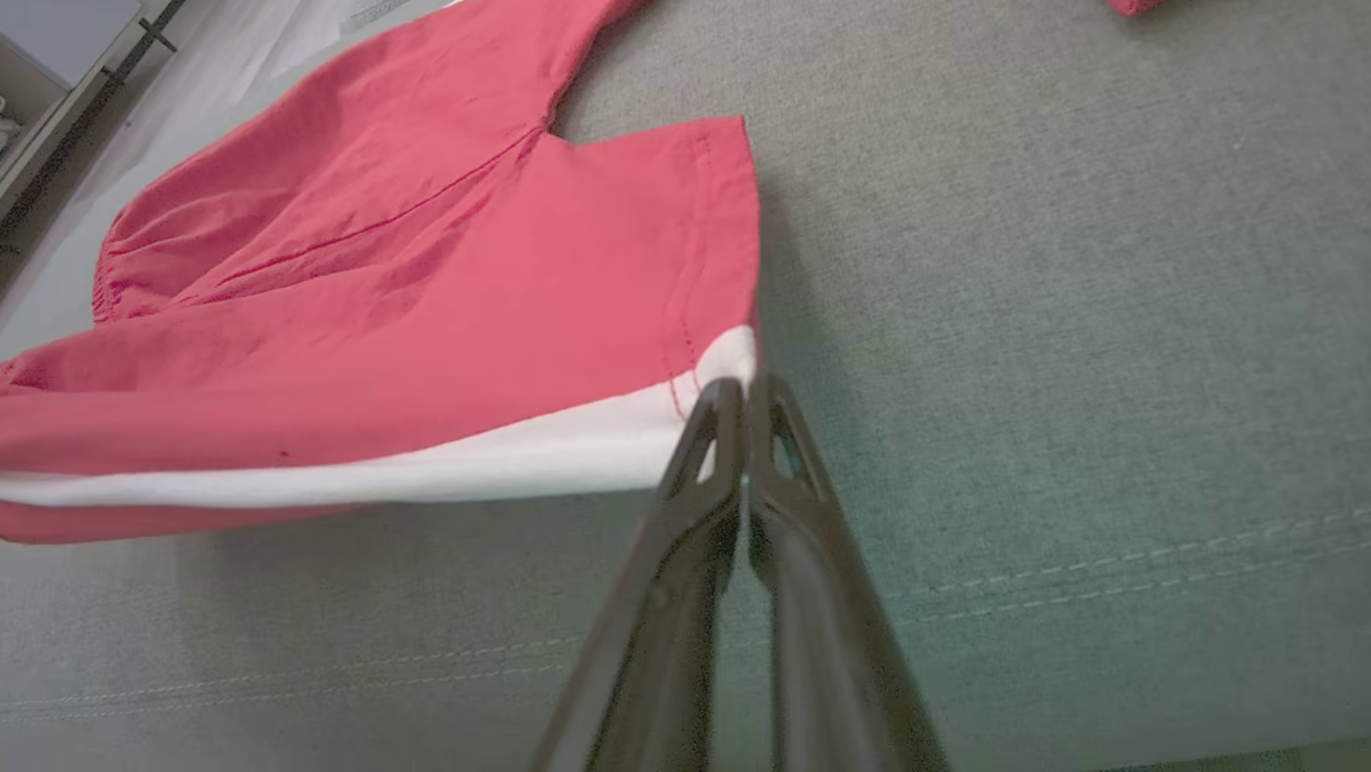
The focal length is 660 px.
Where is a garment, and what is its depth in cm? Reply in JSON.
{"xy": [423, 299], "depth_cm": 23.3}
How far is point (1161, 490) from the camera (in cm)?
15.1
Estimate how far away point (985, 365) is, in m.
0.175
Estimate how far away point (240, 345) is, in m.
0.245
